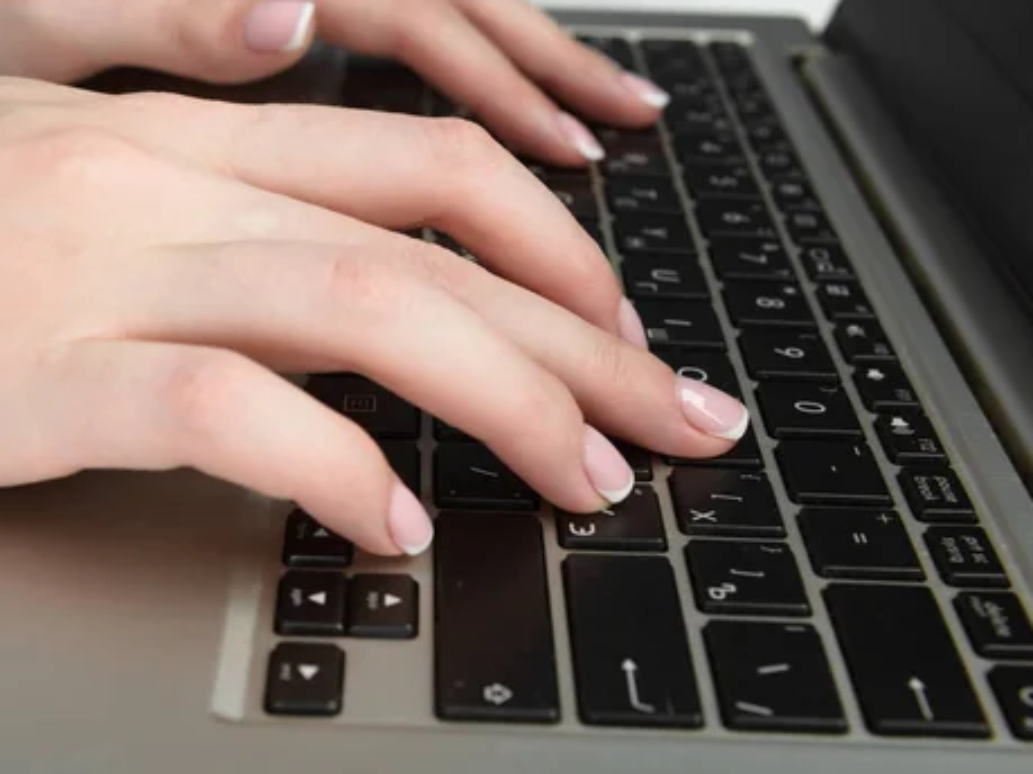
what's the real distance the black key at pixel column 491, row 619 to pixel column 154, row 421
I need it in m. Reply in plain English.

Taking depth into account, the black key at pixel column 491, row 619 and pixel column 154, row 421 are 0.05 metres apart.

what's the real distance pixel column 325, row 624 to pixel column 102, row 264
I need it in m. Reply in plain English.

Taking depth into account, pixel column 325, row 624 and pixel column 102, row 264 are 0.06 metres apart.

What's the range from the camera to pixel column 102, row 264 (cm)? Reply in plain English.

Pixel column 102, row 264 appears at a camera distance of 27 centimetres.

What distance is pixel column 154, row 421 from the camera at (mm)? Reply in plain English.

Along the camera's viewing axis, pixel column 154, row 421 is 254 millimetres out.

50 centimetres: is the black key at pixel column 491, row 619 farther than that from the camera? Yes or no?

No

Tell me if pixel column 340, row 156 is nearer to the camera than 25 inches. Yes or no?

Yes

